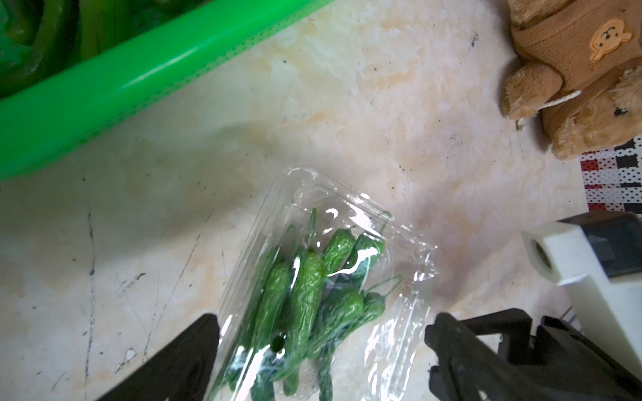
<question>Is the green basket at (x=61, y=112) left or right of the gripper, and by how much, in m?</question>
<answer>0.076 metres to the left, roughly.</answer>
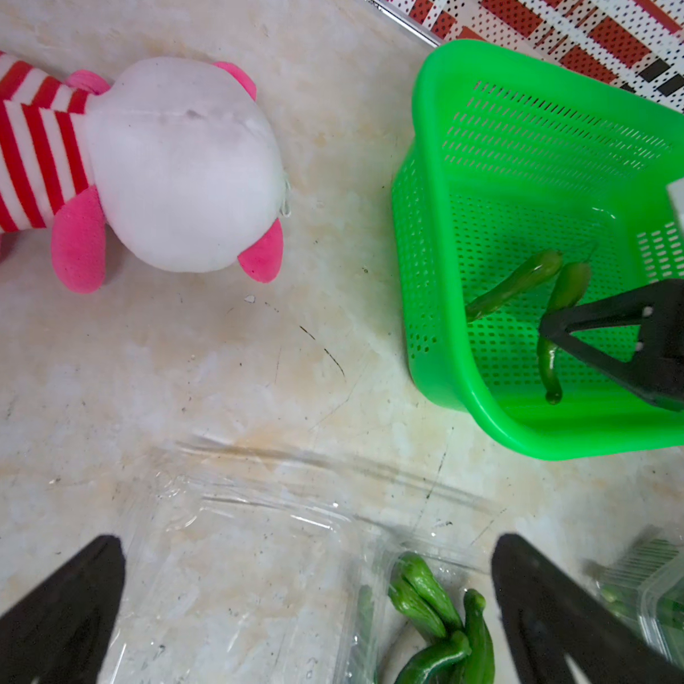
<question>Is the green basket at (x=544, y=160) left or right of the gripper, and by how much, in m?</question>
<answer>0.225 metres to the right, roughly.</answer>
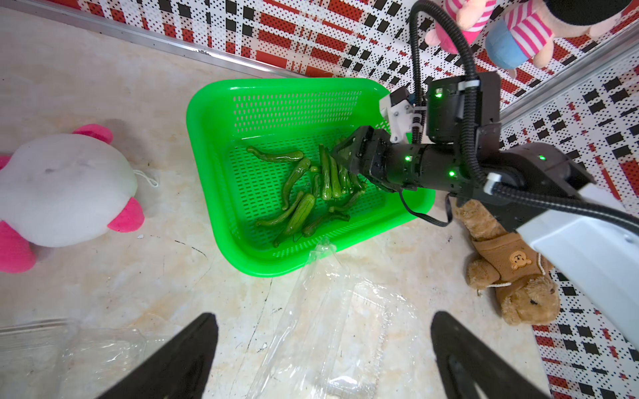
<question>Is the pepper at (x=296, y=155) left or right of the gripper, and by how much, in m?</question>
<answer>0.049 metres to the left, roughly.</answer>
